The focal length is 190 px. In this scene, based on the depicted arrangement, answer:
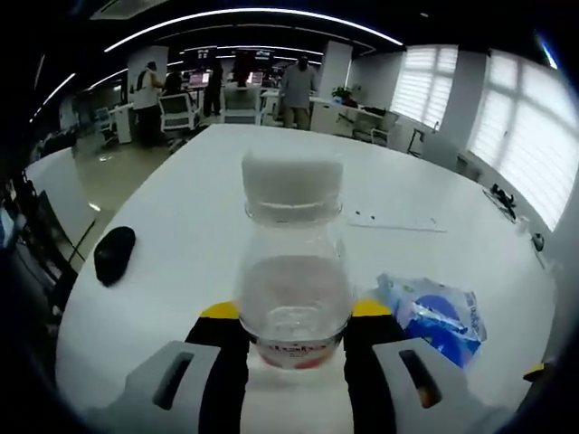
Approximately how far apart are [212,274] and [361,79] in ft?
22.963

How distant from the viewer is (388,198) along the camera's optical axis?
439mm

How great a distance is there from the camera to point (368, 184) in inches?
18.73

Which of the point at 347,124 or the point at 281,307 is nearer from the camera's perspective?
the point at 281,307

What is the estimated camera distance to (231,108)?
1.862 meters

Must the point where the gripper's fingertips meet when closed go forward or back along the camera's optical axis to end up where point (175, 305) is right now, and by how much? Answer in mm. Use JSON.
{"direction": "forward", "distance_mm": 48}

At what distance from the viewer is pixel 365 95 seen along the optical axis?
4.799 meters

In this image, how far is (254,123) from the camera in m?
2.045

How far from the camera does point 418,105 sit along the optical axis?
271.4 centimetres

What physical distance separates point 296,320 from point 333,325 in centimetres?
1.7

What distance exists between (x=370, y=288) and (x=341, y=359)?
4.24 inches

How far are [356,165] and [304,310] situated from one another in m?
0.561

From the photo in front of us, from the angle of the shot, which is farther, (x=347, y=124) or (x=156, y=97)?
(x=347, y=124)

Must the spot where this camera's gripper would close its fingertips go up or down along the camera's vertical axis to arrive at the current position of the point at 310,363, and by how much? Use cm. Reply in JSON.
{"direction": "down", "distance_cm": 2.9}

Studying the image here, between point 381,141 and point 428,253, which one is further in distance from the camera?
point 381,141

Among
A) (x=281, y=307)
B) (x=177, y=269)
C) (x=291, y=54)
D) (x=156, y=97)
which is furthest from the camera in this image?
(x=291, y=54)

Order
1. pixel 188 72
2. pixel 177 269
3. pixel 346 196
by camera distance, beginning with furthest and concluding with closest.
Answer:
1. pixel 188 72
2. pixel 346 196
3. pixel 177 269

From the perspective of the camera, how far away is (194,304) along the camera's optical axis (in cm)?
18.1

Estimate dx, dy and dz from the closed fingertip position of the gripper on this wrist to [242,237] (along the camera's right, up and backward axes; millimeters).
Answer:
(-76, 18, -150)

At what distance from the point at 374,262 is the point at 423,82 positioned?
417.8cm

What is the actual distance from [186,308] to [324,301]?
183mm

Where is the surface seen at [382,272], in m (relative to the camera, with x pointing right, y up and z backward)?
(0.130, -0.086, -0.258)

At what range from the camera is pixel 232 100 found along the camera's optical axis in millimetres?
1796

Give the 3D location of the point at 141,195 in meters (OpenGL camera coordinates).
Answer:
(-0.328, 0.042, -0.307)

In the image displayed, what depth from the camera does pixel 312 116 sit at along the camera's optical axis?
2654 mm

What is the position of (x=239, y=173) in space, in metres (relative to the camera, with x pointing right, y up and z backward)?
(-0.131, 0.098, -0.420)

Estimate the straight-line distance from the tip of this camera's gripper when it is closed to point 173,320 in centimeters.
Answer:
15.4
